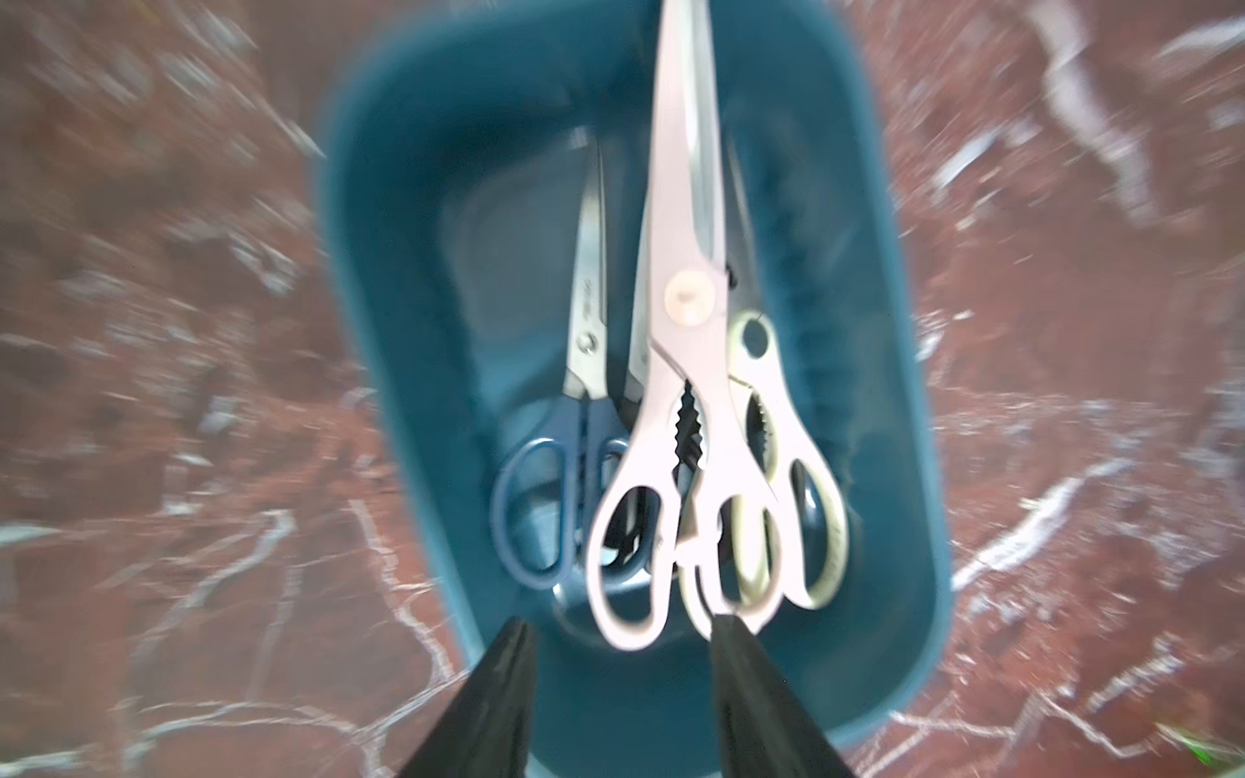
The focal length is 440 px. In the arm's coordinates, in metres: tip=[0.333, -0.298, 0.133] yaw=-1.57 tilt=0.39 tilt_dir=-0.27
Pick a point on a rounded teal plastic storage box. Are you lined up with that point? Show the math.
Rounded teal plastic storage box: pixel (451, 174)
Going straight down, the gripper lands at: (602, 513)
Offset right in the picture ≈ -0.057 m
Offset up in the picture ≈ 0.122 m
Picture right, in the arm's axes = (cos(yaw), sin(yaw)) = (cos(-1.57), sin(-1.57)) = (0.001, -1.000)
Picture up, in the arm's axes = (-sin(yaw), cos(yaw)) = (1.000, 0.001)
Move = offset right × picture right + offset up × picture up = -0.057 × (0.001, -1.000) + 0.122 × (1.000, 0.001) = (0.122, 0.057) m
New position = tip + move = (0.333, -0.298) + (0.122, 0.057) = (0.455, -0.241) m
Length of the move = √(0.122² + 0.057²) = 0.135 m
Lined up (within 0.02 m)? 0.135 ≥ 0.02, so no
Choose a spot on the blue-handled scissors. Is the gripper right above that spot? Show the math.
Blue-handled scissors: pixel (581, 428)
Going straight down, the gripper lands at: (602, 513)
Offset right in the picture ≈ -0.007 m
Offset up in the picture ≈ 0.028 m
Picture right, in the arm's axes = (cos(yaw), sin(yaw)) = (cos(-1.57), sin(-1.57)) = (0.001, -1.000)
Picture up, in the arm's axes = (-sin(yaw), cos(yaw)) = (1.000, 0.001)
Move = offset right × picture right + offset up × picture up = -0.007 × (0.001, -1.000) + 0.028 × (1.000, 0.001) = (0.028, 0.007) m
New position = tip + move = (0.333, -0.298) + (0.028, 0.007) = (0.361, -0.291) m
Length of the move = √(0.028² + 0.007²) = 0.029 m
Lined up (within 0.02 m)? 0.029 ≥ 0.02, so no
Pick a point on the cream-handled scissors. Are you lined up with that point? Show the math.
Cream-handled scissors: pixel (685, 155)
Going straight down, the gripper lands at: (602, 513)
Offset right in the picture ≈ 0.023 m
Offset up in the picture ≈ 0.110 m
Picture right, in the arm's axes = (cos(yaw), sin(yaw)) = (cos(-1.57), sin(-1.57)) = (0.001, -1.000)
Picture up, in the arm's axes = (-sin(yaw), cos(yaw)) = (1.000, 0.001)
Move = offset right × picture right + offset up × picture up = 0.023 × (0.001, -1.000) + 0.110 × (1.000, 0.001) = (0.110, -0.023) m
New position = tip + move = (0.333, -0.298) + (0.110, -0.023) = (0.443, -0.321) m
Length of the move = √(0.110² + (-0.023)²) = 0.112 m
Lined up (within 0.02 m)? 0.112 ≥ 0.02, so no
